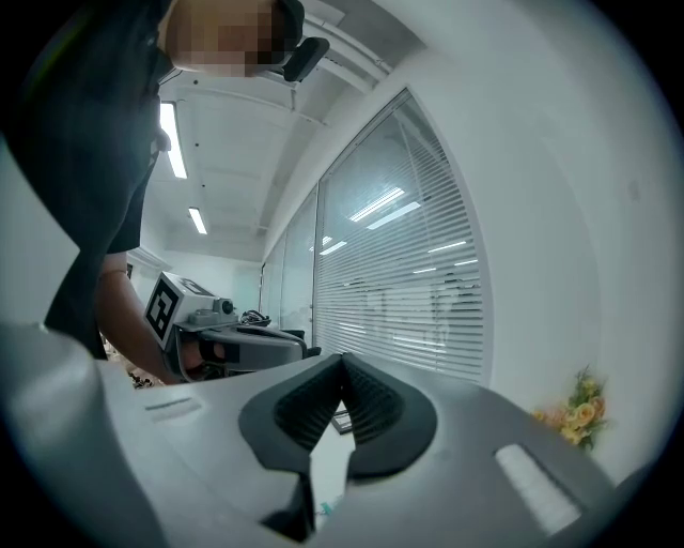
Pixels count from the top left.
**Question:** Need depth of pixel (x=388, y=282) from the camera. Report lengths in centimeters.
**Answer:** 67.1

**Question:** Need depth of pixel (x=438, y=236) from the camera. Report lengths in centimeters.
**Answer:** 49.7

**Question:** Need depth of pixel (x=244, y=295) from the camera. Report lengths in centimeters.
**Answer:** 414.8

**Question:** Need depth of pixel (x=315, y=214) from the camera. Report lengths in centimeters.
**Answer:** 139.0

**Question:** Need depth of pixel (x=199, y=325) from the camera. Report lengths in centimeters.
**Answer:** 13.2

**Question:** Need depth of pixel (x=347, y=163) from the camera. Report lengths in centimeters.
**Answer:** 107.5

